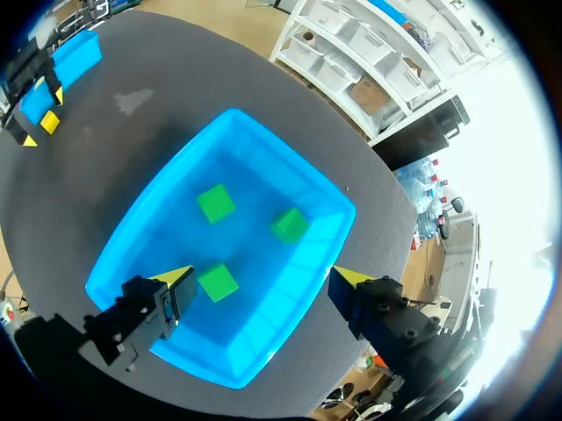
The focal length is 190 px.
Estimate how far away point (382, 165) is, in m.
0.318
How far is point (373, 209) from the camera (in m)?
0.284
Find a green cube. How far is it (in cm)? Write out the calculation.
Location: (215, 202)
Edge pixels: (209, 190), (224, 217)
Apparent size = √((224 - 209)² + (217 - 190)²) = 31 px
True size ≈ 3.0 cm
Distance from the camera = focal length · true size / apparent size = 190 · 3.0 / 31 = 18.4 cm
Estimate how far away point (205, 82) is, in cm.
23.7
